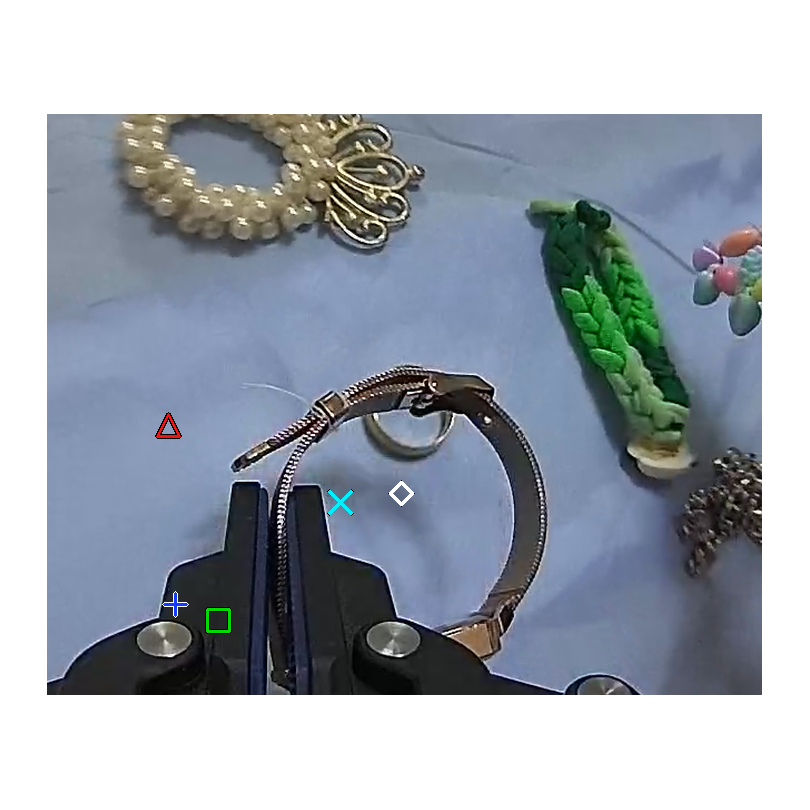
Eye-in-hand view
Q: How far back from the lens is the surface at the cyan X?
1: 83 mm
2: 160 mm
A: 2
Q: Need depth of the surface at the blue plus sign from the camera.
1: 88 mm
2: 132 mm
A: 1
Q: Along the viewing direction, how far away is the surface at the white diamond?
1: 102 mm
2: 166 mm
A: 2
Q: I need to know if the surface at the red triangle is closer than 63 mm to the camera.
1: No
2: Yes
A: 1
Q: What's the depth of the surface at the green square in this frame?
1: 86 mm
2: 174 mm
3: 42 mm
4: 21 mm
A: 1
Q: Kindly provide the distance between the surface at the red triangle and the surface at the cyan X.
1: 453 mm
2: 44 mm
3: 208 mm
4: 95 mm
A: 2
